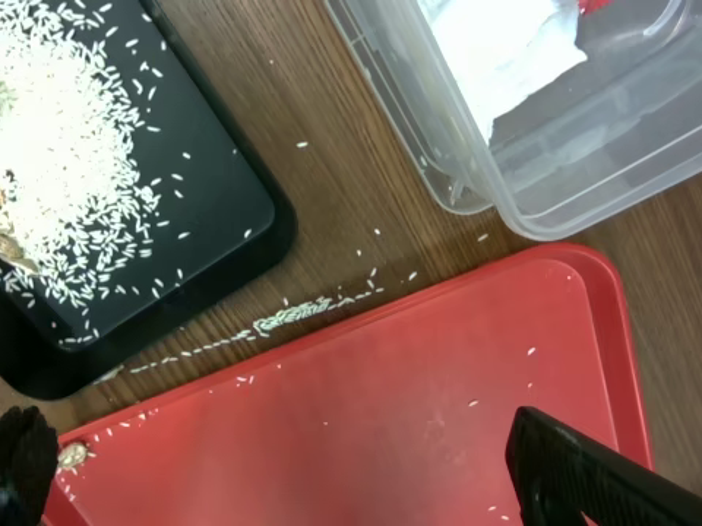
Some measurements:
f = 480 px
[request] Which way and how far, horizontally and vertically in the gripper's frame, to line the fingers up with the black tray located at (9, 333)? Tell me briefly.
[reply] Go 16.0 cm left and 8.7 cm down.
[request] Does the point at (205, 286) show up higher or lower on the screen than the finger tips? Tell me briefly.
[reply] In the photo, the point at (205, 286) appears higher than the finger tips.
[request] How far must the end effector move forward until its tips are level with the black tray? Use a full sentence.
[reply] The forward offset of the black tray from the gripper's fingertips along the gripper's pointing direction is 16.0 cm.
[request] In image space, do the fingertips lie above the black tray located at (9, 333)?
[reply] No.
